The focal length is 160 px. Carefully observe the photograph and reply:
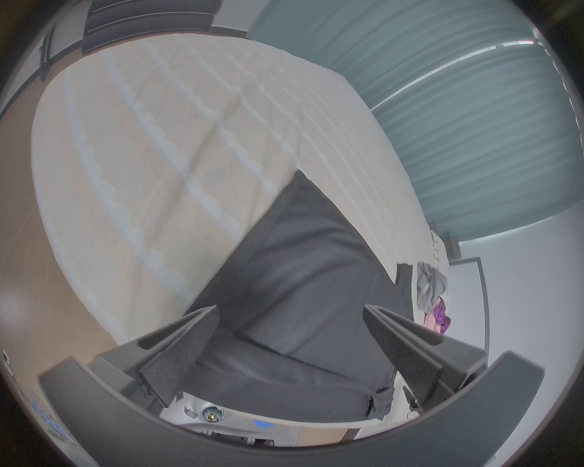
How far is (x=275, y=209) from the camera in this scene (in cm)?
19.7

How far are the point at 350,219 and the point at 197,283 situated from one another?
0.922 feet

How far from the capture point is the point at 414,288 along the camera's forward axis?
517mm

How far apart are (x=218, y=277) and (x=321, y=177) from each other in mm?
232

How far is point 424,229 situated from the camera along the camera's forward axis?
944mm

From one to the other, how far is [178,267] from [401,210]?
0.737m

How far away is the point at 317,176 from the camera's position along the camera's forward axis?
10.60 inches

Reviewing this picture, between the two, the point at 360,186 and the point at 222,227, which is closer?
the point at 222,227

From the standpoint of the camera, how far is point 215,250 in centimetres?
14.8

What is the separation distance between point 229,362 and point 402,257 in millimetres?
563

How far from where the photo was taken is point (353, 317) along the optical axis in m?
0.244

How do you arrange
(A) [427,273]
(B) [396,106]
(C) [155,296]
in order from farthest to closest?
(B) [396,106] → (A) [427,273] → (C) [155,296]

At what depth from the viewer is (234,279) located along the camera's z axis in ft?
0.485

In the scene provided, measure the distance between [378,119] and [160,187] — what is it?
160.3cm

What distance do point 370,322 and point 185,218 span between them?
0.568 ft

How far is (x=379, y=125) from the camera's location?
89.6cm

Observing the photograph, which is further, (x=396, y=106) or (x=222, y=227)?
(x=396, y=106)

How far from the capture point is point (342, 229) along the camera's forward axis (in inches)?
10.56

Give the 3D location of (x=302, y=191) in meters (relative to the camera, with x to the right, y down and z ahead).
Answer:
(0.017, -0.062, 0.230)

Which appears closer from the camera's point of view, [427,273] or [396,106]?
[427,273]

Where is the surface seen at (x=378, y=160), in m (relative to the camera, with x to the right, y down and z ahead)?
(0.348, -0.294, 0.549)

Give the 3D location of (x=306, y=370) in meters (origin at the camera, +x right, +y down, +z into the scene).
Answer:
(0.019, 0.178, 0.166)

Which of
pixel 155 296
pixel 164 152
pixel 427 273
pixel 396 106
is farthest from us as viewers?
pixel 396 106
